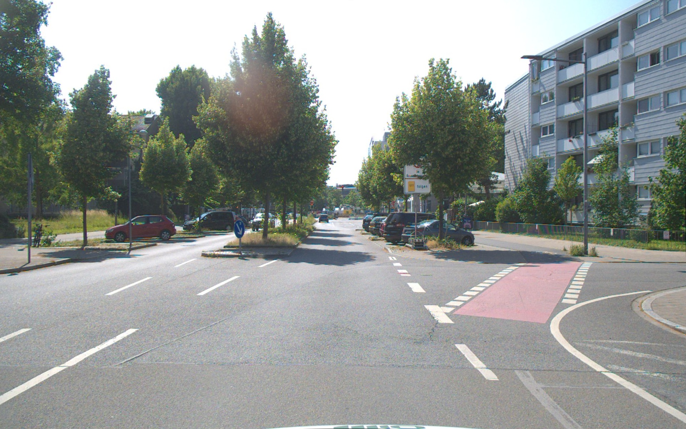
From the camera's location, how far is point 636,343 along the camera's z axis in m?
7.18

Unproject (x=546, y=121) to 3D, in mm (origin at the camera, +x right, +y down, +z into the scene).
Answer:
(16430, -7137, 47972)

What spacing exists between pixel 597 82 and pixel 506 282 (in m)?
35.5

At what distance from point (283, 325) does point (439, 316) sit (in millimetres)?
2430

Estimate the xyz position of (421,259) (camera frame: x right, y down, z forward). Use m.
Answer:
(2.58, 1.64, 20.34)

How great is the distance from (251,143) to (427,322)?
17.6 meters

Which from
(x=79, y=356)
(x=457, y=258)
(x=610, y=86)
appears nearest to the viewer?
(x=79, y=356)

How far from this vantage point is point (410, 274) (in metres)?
14.5

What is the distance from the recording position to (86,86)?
25036mm

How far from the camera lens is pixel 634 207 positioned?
37755 mm

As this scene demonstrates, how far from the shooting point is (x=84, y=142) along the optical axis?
2501 centimetres

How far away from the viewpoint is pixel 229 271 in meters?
14.5

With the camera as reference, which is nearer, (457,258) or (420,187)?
(457,258)

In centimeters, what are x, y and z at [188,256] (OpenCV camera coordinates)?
(-556, 152, 2004)

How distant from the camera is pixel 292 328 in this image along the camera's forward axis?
7668 mm

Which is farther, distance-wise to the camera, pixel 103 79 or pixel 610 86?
pixel 610 86

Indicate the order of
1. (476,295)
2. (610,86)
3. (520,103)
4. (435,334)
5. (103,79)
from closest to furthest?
(435,334)
(476,295)
(103,79)
(610,86)
(520,103)

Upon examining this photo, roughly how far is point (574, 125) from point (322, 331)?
44863 mm

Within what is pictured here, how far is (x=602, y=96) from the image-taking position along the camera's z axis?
135 ft

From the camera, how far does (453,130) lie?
2481 centimetres

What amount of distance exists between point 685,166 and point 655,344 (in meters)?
21.7

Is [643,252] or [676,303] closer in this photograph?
[676,303]

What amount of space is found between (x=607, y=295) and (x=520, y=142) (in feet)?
160
